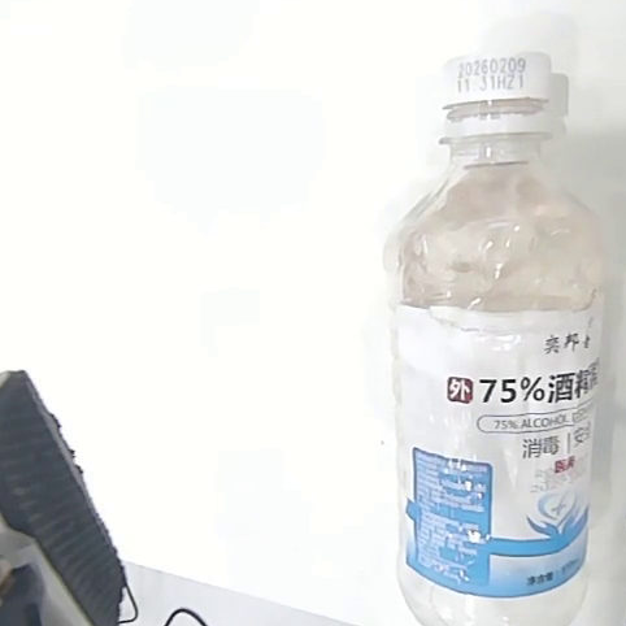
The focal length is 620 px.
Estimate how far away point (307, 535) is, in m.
0.286
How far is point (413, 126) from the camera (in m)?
0.206
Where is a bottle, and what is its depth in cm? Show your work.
Location: (496, 333)
Edge pixels: (393, 353), (600, 351)
Size in the image = sqrt((600 - 393)^2 + (353 - 351)^2) = 207 px
Physical size: about 5.8 cm
Distance = focal length * physical size / size in the image = 620 * 5.8 / 207 = 17.4 cm
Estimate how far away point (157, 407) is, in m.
0.279
